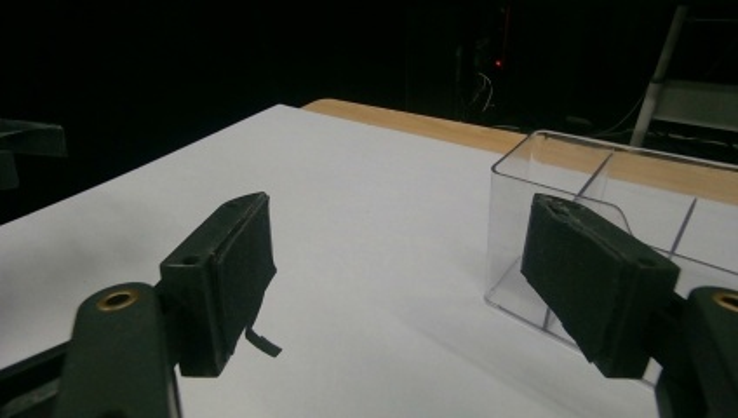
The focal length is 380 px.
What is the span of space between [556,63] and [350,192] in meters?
1.584

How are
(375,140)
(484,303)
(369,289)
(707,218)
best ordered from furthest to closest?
(375,140) > (369,289) > (484,303) > (707,218)

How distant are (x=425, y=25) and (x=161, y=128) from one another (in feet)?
3.433

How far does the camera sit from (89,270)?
335mm

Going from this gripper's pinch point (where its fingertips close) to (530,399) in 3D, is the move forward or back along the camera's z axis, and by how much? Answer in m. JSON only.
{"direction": "forward", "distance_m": 0.087}

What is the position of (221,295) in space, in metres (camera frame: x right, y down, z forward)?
(-0.029, 0.017, 0.074)

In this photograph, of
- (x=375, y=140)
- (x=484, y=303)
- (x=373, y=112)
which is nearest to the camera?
(x=484, y=303)

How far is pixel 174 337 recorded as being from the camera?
7.1 centimetres

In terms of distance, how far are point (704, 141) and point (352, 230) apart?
1.999 meters

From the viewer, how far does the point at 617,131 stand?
167.0 cm

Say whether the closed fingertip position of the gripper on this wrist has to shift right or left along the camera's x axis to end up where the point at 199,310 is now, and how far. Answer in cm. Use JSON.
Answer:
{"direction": "left", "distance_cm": 4.1}

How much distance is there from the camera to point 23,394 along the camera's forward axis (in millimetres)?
60

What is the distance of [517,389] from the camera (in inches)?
8.06

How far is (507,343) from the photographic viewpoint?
0.228 metres

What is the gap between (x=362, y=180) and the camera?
16.06 inches

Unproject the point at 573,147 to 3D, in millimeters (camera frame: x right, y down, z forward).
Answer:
(120, -36, 218)

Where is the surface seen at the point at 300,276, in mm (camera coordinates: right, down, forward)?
(-53, 52, 299)

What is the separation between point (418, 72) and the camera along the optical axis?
149.7 centimetres

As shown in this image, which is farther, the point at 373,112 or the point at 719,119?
the point at 719,119

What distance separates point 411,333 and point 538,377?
0.250 feet

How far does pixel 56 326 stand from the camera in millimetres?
285

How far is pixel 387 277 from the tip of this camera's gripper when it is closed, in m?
0.179

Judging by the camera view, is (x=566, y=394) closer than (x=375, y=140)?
Yes

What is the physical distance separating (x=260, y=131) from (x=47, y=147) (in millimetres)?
296

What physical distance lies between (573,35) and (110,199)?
5.593 ft

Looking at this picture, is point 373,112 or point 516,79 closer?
point 373,112

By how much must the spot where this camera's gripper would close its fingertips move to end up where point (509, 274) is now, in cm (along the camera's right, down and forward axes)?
(7.6, 3.1, 11.5)
